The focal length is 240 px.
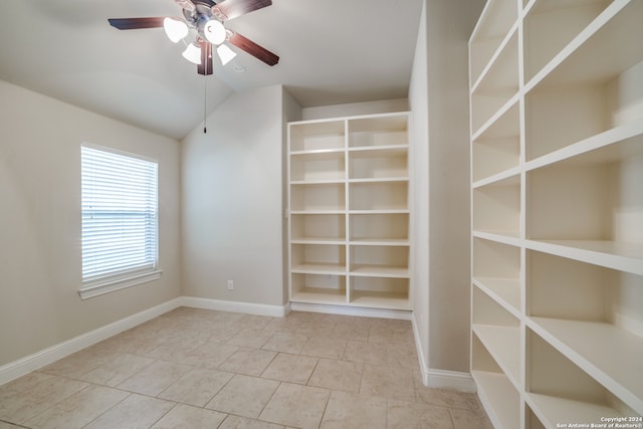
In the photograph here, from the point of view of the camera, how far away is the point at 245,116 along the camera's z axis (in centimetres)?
292

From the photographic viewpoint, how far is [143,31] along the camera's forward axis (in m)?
1.90

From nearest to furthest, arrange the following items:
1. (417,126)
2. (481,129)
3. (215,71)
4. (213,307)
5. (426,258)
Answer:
(481,129)
(426,258)
(417,126)
(215,71)
(213,307)

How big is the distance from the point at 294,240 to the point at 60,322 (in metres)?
2.19

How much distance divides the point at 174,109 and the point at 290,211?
1.75 metres

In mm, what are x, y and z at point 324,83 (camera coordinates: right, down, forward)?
(29, -1514, 2779)

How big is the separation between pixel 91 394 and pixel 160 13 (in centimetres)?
273

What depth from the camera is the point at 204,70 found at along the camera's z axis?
1.84 meters

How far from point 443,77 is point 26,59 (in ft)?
9.60

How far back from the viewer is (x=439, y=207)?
165cm

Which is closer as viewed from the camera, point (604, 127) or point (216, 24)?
point (604, 127)

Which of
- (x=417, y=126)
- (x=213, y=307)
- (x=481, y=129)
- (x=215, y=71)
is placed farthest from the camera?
(x=213, y=307)

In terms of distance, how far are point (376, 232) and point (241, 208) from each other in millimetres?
1733

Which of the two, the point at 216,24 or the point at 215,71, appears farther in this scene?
the point at 215,71

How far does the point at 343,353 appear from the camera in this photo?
208cm

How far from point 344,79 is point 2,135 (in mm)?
2887

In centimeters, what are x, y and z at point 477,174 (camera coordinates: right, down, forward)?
(101, -26, 155)

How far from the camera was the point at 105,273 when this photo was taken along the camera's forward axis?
240 centimetres

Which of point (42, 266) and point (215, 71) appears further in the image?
point (215, 71)

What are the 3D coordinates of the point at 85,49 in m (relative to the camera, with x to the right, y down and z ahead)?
(-1.81, -1.26, 1.84)

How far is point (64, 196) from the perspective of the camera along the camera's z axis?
6.80ft

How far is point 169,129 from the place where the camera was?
295 centimetres

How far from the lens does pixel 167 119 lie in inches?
110
